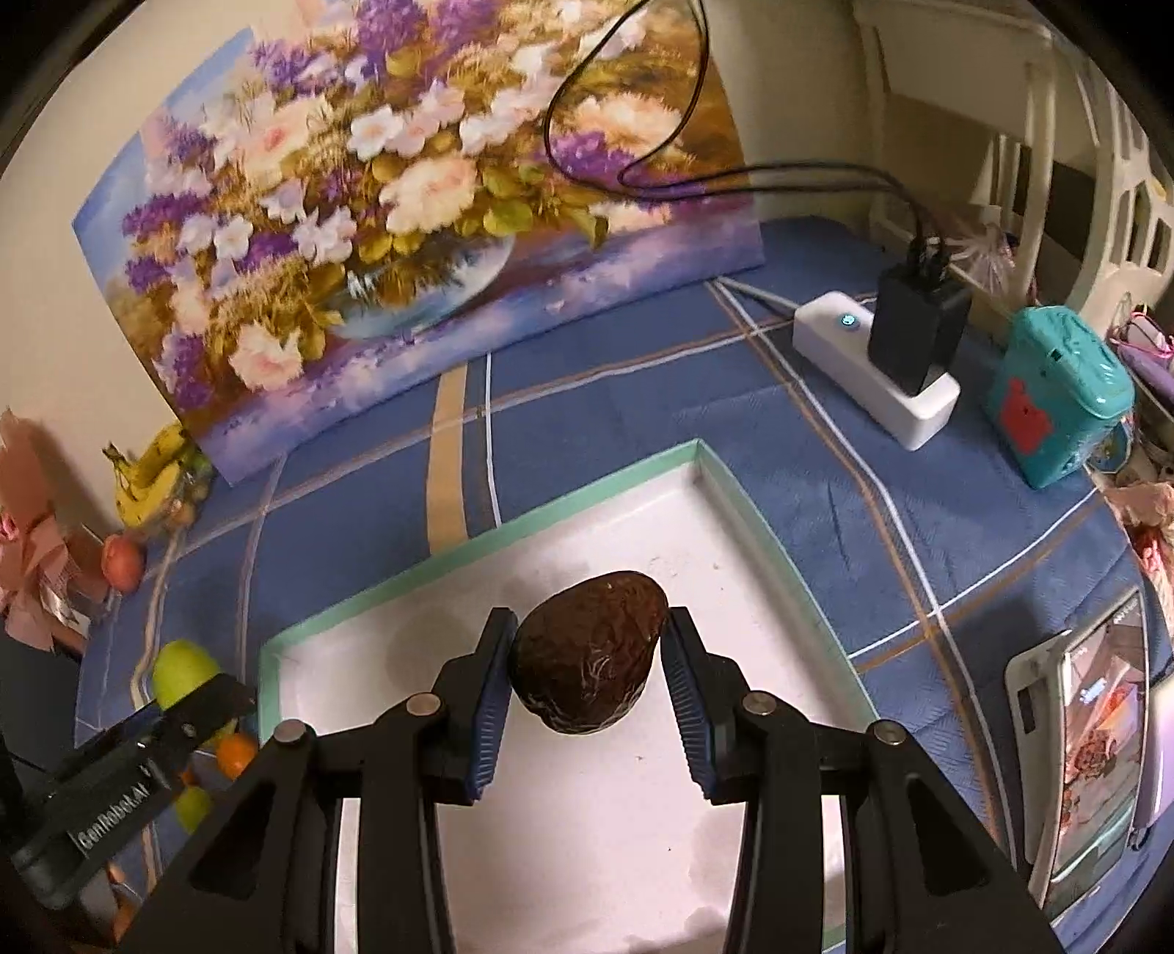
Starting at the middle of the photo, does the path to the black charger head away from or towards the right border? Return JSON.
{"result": "towards"}

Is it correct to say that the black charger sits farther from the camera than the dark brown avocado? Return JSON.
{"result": "yes"}

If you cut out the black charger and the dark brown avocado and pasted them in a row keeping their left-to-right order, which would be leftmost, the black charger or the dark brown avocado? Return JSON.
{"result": "the dark brown avocado"}

